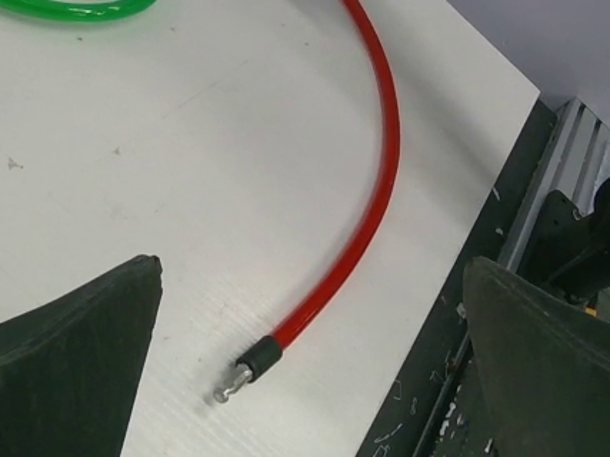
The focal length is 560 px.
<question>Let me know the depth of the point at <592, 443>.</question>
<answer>About 8.1 cm</answer>
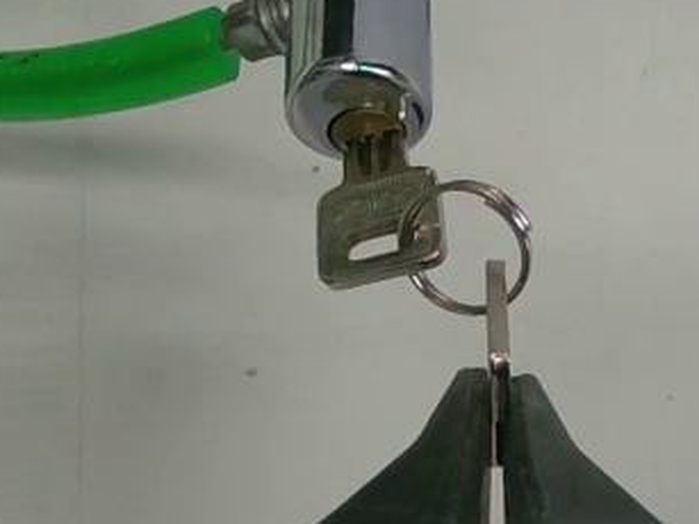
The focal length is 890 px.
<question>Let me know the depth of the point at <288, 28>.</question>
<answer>About 15.6 cm</answer>
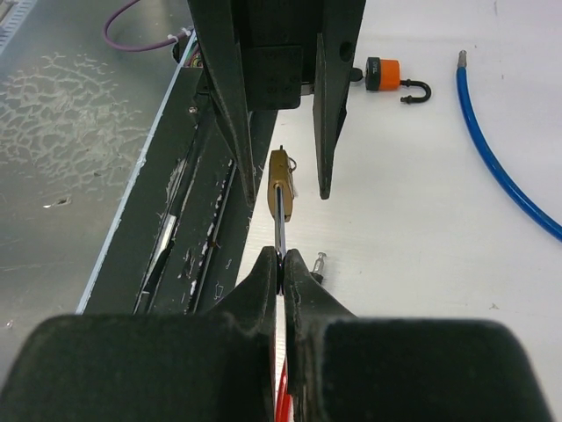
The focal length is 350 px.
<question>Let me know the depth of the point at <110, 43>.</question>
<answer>About 54.6 cm</answer>
